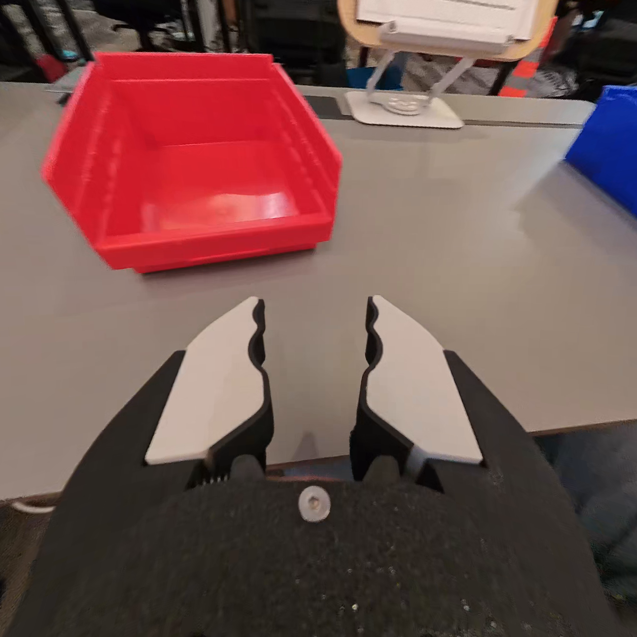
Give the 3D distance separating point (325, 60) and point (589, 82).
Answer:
I'd say 92.5 inches.
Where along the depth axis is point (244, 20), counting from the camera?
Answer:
I'd say 52.7 inches.
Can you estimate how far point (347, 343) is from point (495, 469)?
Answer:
Around 7.3 inches.
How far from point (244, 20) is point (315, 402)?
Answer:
Somewhere around 77.2 inches.
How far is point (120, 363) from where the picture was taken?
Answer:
Looks like 8.5 inches.
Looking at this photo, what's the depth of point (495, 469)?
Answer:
Roughly 2.3 inches from the viewpoint.
